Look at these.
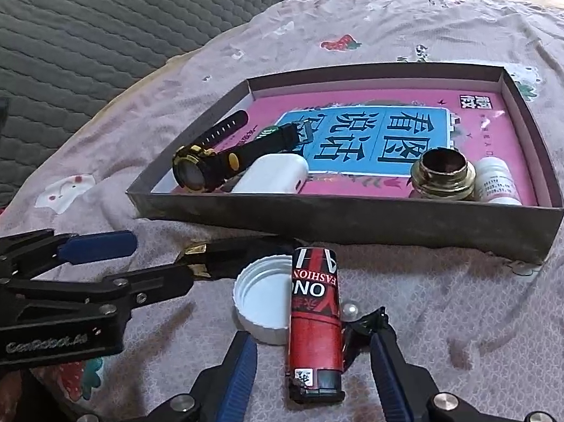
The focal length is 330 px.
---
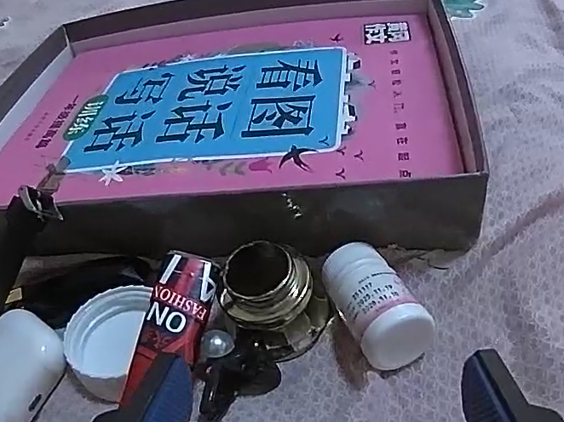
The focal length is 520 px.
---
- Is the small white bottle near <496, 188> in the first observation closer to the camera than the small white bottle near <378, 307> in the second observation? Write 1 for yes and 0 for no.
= 1
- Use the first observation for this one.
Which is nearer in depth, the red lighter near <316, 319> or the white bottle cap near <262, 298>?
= red lighter
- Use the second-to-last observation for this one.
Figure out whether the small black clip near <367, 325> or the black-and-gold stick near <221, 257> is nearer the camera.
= small black clip
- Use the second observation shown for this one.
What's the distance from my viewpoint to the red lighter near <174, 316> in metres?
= 0.181
